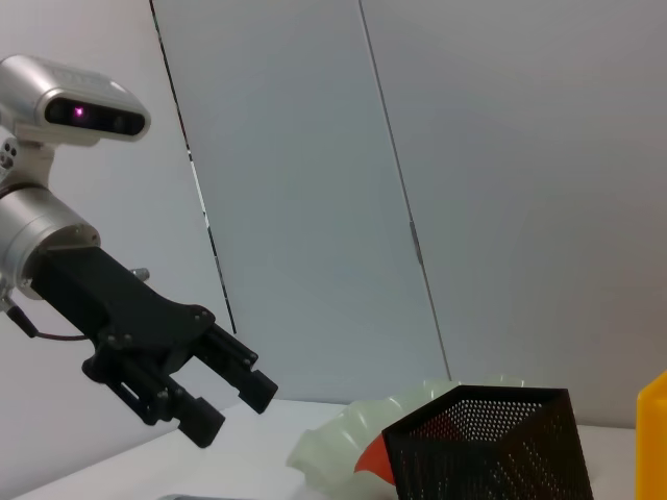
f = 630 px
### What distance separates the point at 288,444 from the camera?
around 71.3 cm

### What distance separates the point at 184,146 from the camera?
around 96.5 cm

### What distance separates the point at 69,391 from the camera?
around 83.8 cm

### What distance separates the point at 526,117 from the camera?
around 55.1 cm

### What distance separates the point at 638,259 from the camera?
around 50.9 cm

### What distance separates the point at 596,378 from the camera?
around 55.7 cm

